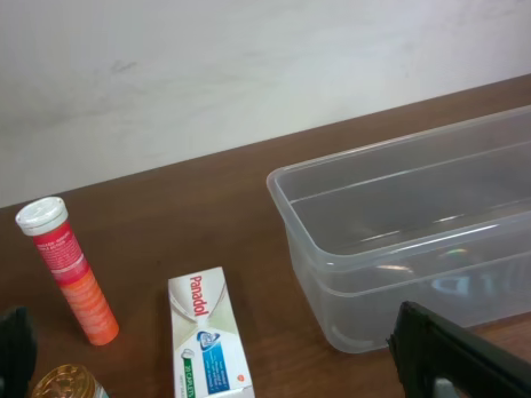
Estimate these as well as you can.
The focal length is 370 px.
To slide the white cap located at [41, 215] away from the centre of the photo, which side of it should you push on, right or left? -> right
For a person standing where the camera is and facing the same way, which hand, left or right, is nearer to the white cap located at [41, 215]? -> left
